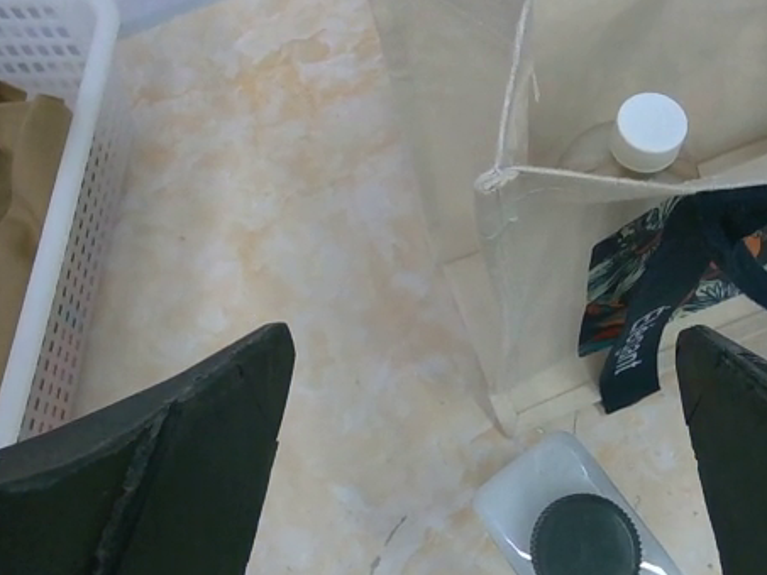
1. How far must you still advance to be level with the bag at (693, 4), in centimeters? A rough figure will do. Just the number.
27
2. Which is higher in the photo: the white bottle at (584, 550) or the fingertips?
the fingertips
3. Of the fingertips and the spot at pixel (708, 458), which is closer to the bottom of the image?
the spot at pixel (708, 458)
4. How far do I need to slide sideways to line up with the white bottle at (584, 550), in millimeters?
32 to the right
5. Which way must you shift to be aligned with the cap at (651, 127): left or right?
right
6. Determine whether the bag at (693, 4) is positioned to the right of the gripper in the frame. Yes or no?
yes
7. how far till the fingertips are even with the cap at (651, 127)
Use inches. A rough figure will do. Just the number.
6
